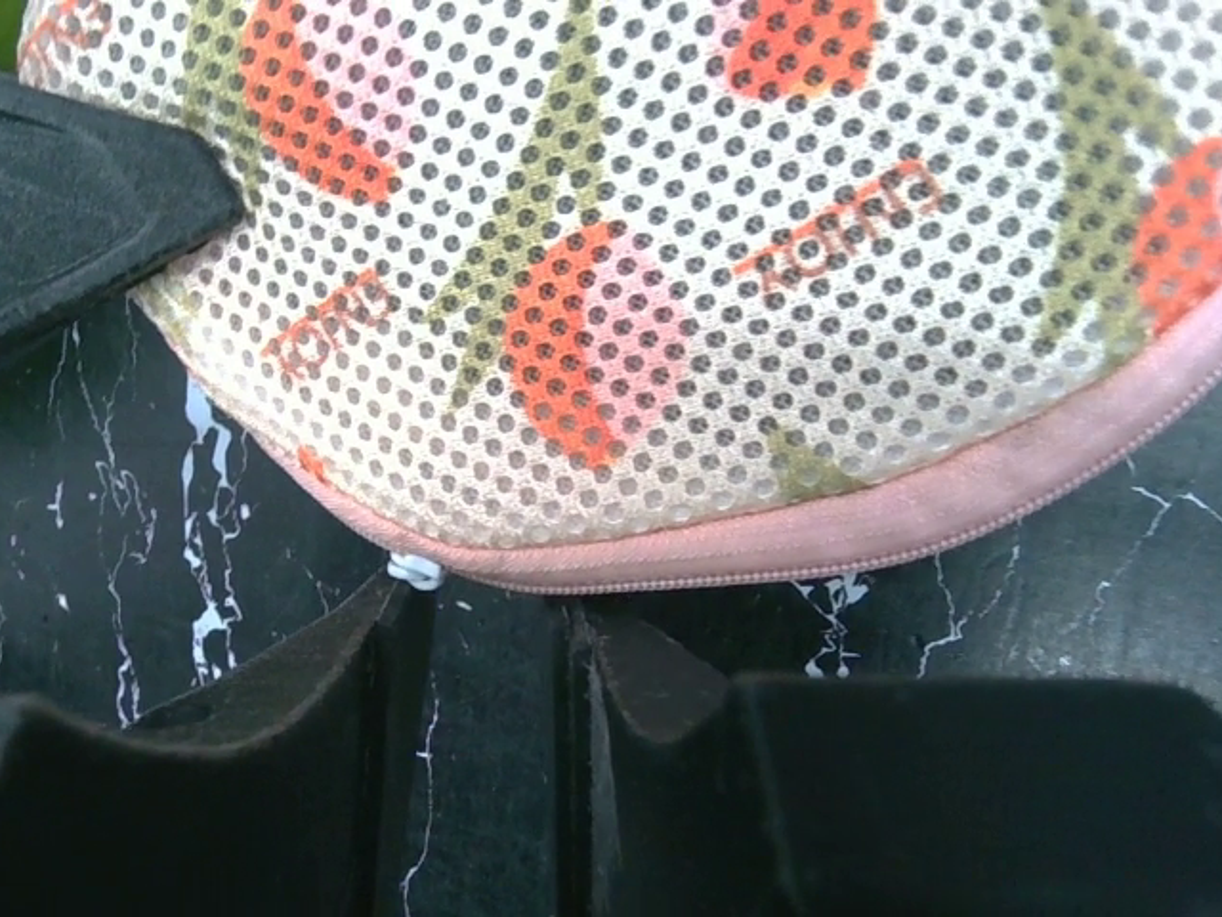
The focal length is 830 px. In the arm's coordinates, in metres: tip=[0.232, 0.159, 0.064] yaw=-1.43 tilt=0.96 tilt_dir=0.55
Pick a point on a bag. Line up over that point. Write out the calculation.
Bag: at (705, 291)
Where the gripper would land: (599, 533)
Gap right in the image ~ 0.050 m
Gap up in the image ~ 0.039 m
Image right, in the arm's axes = (cos(yaw), sin(yaw)) = (cos(-1.43), sin(-1.43)) = (0.140, -0.990)
Image up, in the arm's axes = (-sin(yaw), cos(yaw)) = (0.990, 0.140)
Move = gap right * image right + gap up * image up = 0.050 * (0.140, -0.990) + 0.039 * (0.990, 0.140) = (0.046, -0.044) m
Target = tip + move = (0.232, 0.159) + (0.046, -0.044) = (0.278, 0.115) m
Length of the move = sqrt(0.046**2 + (-0.044)**2) = 0.064 m
Lined up before the move (within 0.02 m)? 0.064 >= 0.02, so no
